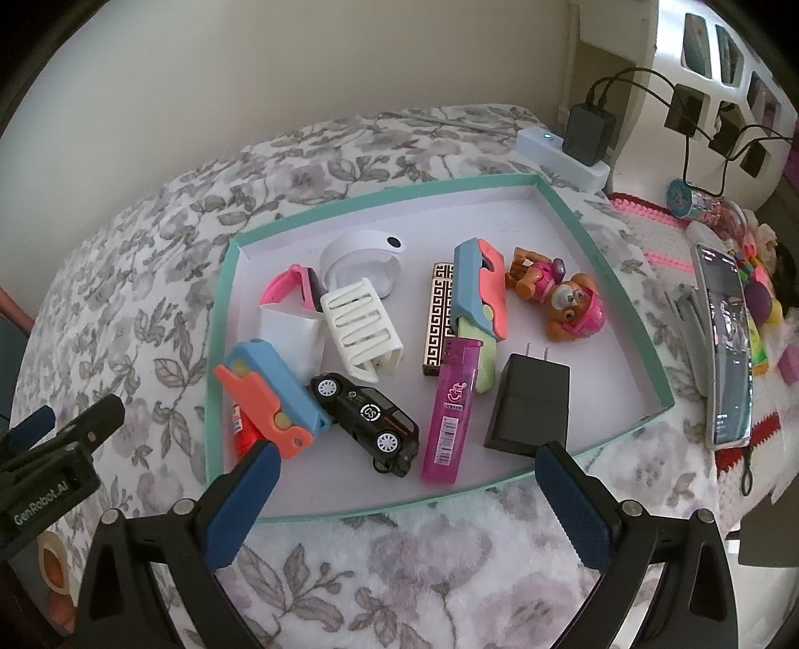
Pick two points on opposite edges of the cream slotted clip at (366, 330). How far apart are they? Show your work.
True size ≈ 3.1 cm
Endpoints: (335, 345), (390, 319)
Size in the image = √((390 − 335)² + (345 − 319)²) = 61 px
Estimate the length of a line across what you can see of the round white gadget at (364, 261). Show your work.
True size ≈ 5.5 cm
Endpoints: (320, 256), (401, 267)
Size in the image = √((401 − 320)² + (267 − 256)²) = 82 px
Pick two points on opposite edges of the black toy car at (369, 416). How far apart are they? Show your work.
True size ≈ 6.6 cm
Endpoints: (331, 372), (411, 465)
Size in the image = √((411 − 331)² + (465 − 372)²) = 123 px
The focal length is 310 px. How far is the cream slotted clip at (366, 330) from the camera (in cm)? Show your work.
Distance = focal length × true size / size in the image = 310 × 3.1 / 61 = 15.8 cm
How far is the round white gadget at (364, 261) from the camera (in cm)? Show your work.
Distance = focal length × true size / size in the image = 310 × 5.5 / 82 = 20.8 cm
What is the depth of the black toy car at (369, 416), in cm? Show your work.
Distance = focal length × true size / size in the image = 310 × 6.6 / 123 = 16.6 cm
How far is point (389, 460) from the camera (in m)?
0.14
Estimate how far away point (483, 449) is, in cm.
16.9
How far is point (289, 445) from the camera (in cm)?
15.8
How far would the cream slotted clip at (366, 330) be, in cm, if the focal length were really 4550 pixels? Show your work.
Distance = focal length × true size / size in the image = 4550 × 3.1 / 61 = 231.2 cm
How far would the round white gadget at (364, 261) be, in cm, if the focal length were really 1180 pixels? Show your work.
Distance = focal length × true size / size in the image = 1180 × 5.5 / 82 = 79.1 cm
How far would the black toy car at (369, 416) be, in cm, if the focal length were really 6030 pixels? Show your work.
Distance = focal length × true size / size in the image = 6030 × 6.6 / 123 = 323.6 cm
